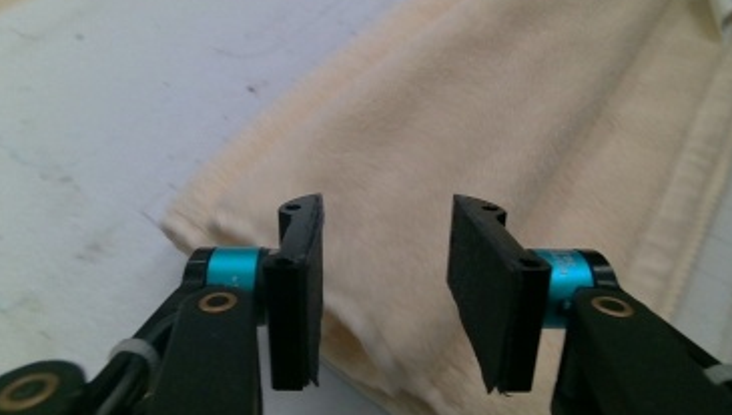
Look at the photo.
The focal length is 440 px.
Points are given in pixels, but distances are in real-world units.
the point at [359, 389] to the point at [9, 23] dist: 15.1 inches
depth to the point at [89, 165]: 9.0 inches
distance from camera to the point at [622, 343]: 2.4 inches
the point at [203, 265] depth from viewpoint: 3.2 inches
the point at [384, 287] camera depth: 6.4 inches
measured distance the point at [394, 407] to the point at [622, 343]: 4.2 inches
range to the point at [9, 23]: 12.7 inches
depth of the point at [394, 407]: 6.0 inches
